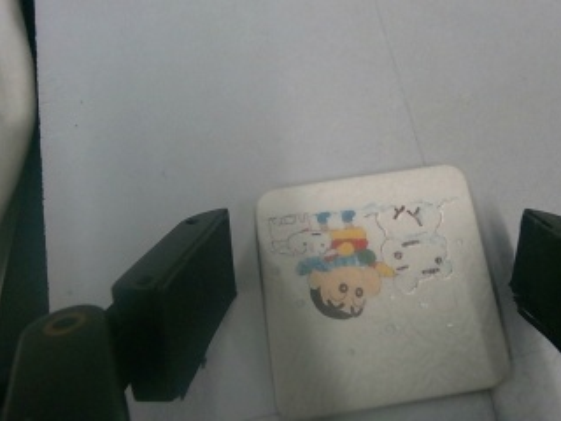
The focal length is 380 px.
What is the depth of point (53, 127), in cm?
11.4
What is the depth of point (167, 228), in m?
0.106
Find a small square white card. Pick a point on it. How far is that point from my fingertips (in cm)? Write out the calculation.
Where the fingertips would meet: at (369, 231), depth: about 11.2 cm
Small square white card: at (384, 330), depth: about 9.5 cm
Ahead = object depth - fingertip depth = 9.5 - 11.2 = -1.7 cm
Right of the fingertips: about 0.3 cm
Down from the fingertips: about 2.4 cm
Distance = sqrt(ahead^2 + right^2 + down^2) = sqrt((-1.7)^2 + 0.3^2 + 2.4^2) = 3.0 cm
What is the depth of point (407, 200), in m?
0.102
